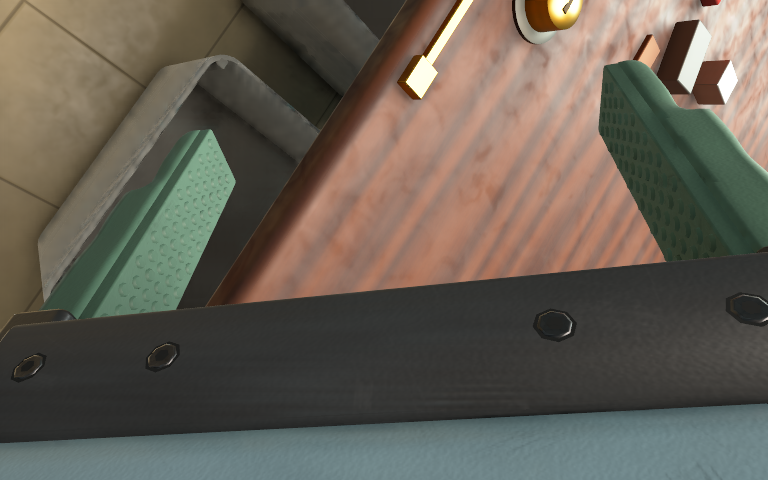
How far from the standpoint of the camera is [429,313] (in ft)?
0.211

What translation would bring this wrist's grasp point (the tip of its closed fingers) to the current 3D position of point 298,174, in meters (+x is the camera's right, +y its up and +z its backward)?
(-0.073, 0.020, -0.256)

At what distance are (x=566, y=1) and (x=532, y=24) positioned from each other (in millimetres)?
34

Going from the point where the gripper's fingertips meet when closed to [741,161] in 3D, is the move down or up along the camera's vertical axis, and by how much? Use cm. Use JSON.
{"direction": "down", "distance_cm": 1.8}

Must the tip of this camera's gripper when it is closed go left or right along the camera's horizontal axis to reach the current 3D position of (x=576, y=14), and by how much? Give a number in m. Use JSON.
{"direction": "right", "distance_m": 0.167}

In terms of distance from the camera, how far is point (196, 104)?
3.659ft

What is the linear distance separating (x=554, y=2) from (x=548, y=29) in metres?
0.028

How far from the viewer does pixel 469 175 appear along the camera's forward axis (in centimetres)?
47.3

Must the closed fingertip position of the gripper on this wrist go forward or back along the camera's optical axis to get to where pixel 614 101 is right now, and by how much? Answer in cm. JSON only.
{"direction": "back", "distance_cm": 2.4}

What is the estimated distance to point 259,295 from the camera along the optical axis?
379 millimetres

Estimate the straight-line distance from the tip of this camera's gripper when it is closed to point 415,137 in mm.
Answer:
285

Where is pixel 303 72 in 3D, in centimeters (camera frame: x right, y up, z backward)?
(-19.8, 41.1, -124.8)

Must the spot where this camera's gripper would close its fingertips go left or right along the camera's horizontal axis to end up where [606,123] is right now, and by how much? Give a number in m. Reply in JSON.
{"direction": "right", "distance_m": 0.055}

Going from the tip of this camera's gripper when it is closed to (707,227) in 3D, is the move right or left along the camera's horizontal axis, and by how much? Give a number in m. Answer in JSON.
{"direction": "right", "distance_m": 0.049}

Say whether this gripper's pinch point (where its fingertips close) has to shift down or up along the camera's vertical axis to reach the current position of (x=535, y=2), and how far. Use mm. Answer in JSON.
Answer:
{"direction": "up", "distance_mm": 176}

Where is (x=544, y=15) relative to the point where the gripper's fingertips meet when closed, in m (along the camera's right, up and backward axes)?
(0.136, 0.164, -0.297)

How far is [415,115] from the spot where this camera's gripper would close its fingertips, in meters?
0.284

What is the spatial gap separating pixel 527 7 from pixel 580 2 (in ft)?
0.153

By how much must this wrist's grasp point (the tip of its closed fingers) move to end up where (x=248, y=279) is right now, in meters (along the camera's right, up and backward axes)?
(-0.106, -0.062, -0.229)

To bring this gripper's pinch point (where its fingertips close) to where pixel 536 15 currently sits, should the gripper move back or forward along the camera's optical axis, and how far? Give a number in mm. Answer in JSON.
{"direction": "forward", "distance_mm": 303}
